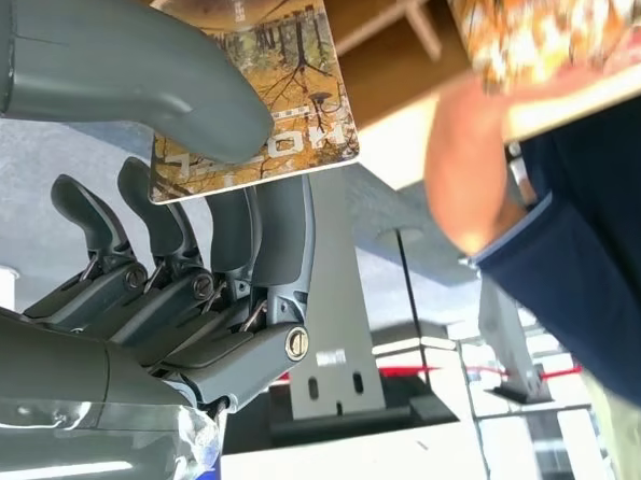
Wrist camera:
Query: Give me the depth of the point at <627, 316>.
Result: Roughly 40.6 cm.
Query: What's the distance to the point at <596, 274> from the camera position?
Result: Roughly 40.6 cm.
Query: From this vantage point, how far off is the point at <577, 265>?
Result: Roughly 40.5 cm.
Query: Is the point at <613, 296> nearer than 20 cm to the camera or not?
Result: No.
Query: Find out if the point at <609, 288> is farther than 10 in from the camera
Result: Yes.
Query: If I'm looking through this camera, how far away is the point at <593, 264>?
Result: Roughly 40.5 cm.
